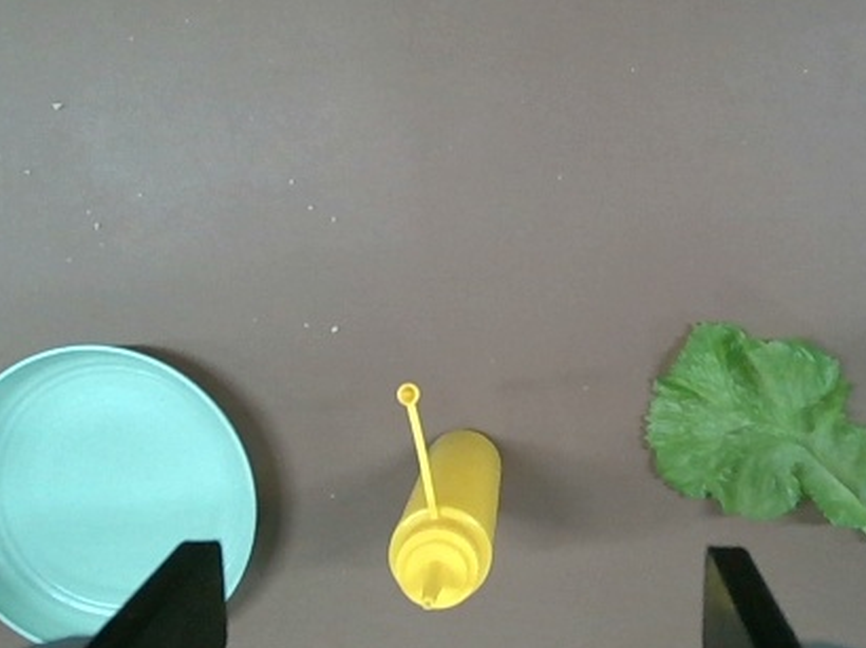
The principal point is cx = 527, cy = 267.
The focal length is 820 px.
**Question:** hey, could you tell me where the yellow squeeze bottle is compared to the gripper's fingertips? i'd like x, y, z in cm, with the camera's axes being x forward, y left, z up.
**Answer:** 20.2, 2.6, -5.9

**Question:** What would the camera-frame (x forward, y left, z up) coordinates of the lettuce be, in cm, if you shifted the origin to the gripper's fingertips?
**Answer:** 33.2, -14.9, -4.2

